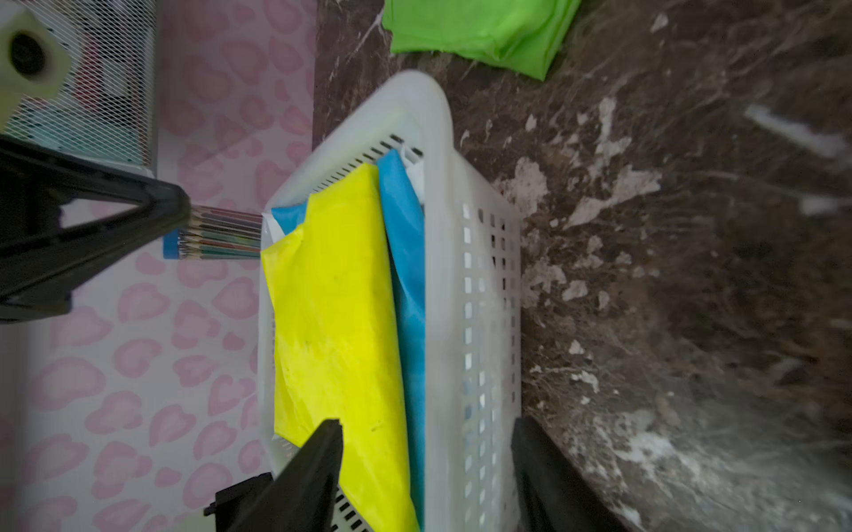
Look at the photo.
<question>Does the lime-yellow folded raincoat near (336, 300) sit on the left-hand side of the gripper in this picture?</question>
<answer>yes</answer>
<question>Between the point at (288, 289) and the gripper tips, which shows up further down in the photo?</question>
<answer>the gripper tips</answer>
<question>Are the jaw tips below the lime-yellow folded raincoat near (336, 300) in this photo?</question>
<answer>yes</answer>
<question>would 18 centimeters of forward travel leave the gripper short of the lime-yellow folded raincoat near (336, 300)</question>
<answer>no</answer>
